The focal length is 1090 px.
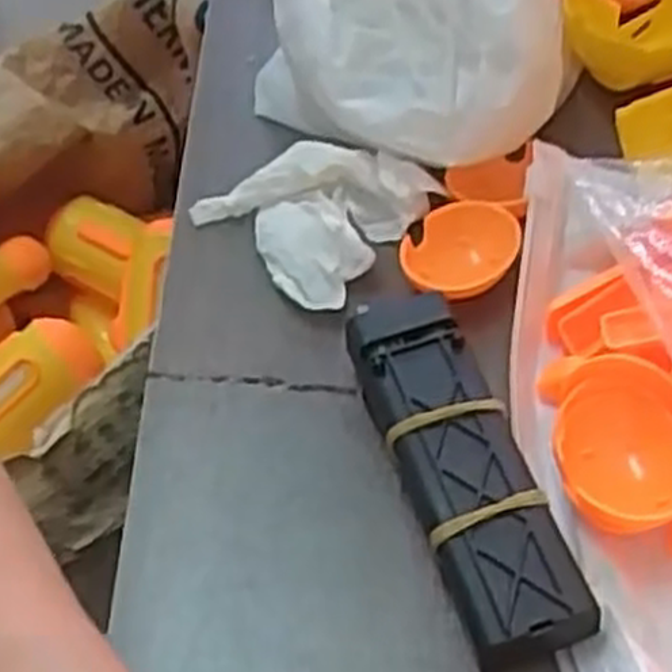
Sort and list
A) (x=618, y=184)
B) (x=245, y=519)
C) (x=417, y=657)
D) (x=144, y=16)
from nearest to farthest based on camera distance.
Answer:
1. (x=417, y=657)
2. (x=245, y=519)
3. (x=618, y=184)
4. (x=144, y=16)

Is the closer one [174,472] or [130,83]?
[174,472]

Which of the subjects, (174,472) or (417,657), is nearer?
(417,657)

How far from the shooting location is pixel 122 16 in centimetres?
72.9

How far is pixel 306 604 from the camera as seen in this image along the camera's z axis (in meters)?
0.29

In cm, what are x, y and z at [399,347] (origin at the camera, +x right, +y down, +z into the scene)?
(1.8, 0.3, 31.6)

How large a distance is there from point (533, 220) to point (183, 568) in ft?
0.52

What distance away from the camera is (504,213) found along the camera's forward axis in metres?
0.36

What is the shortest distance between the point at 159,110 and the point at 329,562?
0.52 metres

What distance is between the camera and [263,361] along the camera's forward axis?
1.131ft

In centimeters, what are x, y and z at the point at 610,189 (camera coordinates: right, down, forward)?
(8.9, -4.7, 35.0)

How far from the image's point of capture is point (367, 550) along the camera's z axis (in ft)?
0.99

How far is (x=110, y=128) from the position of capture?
2.448ft

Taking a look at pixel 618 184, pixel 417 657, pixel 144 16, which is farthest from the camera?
pixel 144 16

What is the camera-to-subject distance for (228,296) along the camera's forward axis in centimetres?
37.0

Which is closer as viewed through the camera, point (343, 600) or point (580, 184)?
point (343, 600)

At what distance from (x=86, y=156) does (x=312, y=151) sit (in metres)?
0.40

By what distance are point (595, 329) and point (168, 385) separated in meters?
0.13

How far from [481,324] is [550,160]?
0.06 m

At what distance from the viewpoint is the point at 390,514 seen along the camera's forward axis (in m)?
0.31

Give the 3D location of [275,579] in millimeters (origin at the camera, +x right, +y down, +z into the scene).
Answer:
(-16, 66, 294)

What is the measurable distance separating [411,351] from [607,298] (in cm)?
6.7

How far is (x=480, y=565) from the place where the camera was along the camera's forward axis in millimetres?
274
